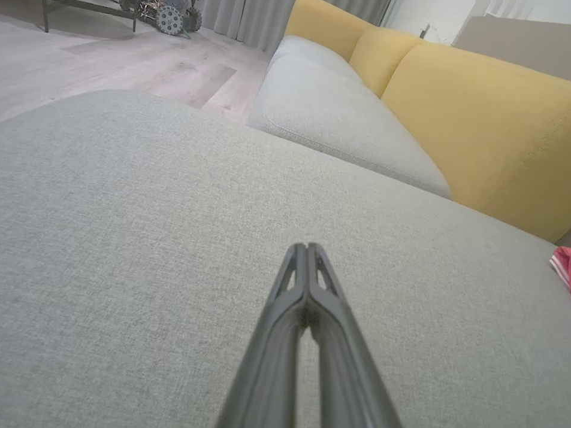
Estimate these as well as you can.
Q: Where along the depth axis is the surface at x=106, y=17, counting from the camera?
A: I'd estimate 2190 mm.
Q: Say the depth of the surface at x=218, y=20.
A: Close to 3263 mm.
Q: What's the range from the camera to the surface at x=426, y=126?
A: The surface at x=426, y=126 sits about 1072 mm away.
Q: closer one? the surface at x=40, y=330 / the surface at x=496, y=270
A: Pretty sure it's the surface at x=40, y=330.
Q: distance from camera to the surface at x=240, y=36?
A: Depth: 3341 mm.
